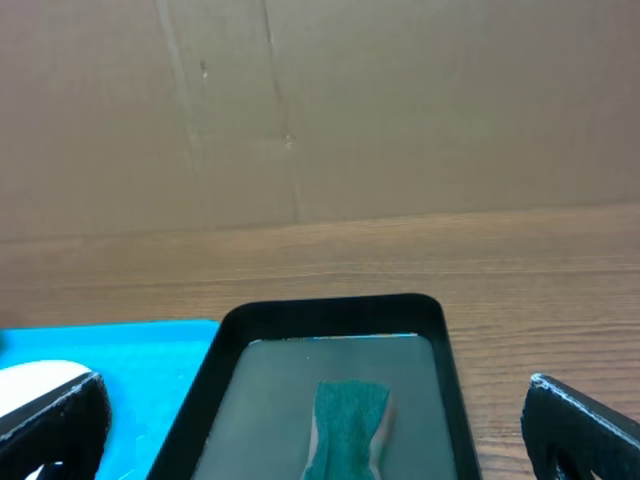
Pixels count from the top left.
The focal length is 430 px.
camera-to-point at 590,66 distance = 52 cm.
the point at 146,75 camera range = 60 cm.
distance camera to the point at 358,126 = 59 cm.
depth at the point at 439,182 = 60 cm.
